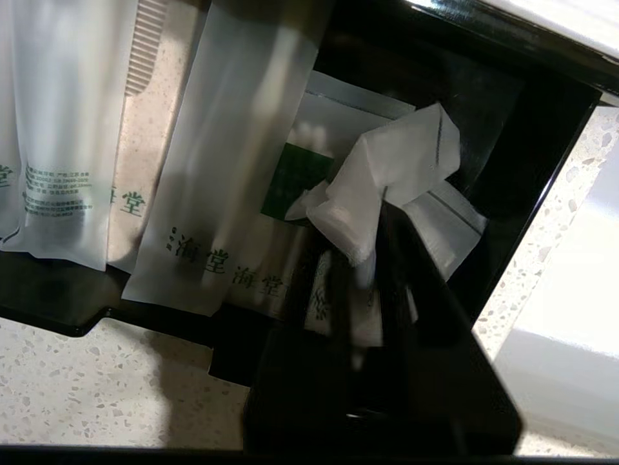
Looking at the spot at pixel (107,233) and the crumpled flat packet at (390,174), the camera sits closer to the crumpled flat packet at (390,174).
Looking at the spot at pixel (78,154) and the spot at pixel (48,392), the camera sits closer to the spot at pixel (78,154).
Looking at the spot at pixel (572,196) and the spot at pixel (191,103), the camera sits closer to the spot at pixel (191,103).
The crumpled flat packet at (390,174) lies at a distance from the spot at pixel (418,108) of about 1.4 inches.
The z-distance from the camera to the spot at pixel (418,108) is 5.9 inches.
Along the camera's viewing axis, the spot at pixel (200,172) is 6.0 inches out.
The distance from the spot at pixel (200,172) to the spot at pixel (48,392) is 5.8 inches.
